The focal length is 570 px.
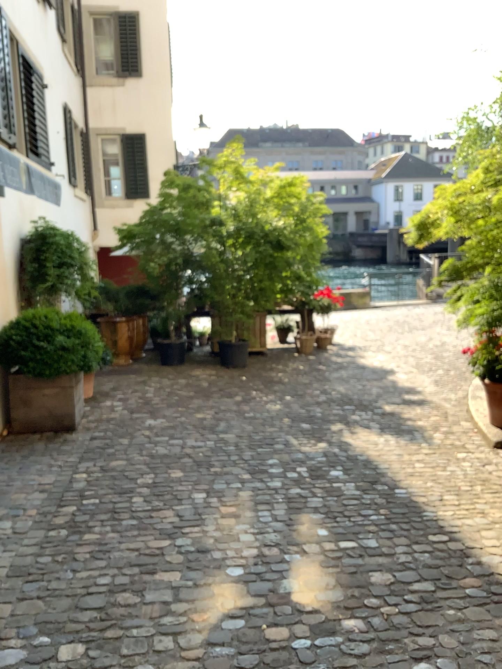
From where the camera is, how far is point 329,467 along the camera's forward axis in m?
4.23

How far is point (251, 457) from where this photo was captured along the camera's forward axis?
4.47m

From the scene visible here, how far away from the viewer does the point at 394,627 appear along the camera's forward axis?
7.64 ft

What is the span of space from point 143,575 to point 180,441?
215 centimetres

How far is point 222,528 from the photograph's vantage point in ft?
10.6

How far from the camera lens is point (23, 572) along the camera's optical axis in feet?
9.11

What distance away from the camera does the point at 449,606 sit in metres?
2.48

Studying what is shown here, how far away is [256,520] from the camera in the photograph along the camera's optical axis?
3340 mm

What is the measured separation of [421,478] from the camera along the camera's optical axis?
4.01m

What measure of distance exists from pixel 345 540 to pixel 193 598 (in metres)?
0.94

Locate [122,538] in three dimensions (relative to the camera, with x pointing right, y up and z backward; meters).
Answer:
(-0.71, -1.13, -3.10)

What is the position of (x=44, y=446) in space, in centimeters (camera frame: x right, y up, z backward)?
(-172, -95, -470)

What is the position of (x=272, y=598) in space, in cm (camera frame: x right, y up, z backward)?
(9, -119, -253)

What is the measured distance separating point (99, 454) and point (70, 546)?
4.98 feet

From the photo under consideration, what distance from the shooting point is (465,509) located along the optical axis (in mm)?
3492
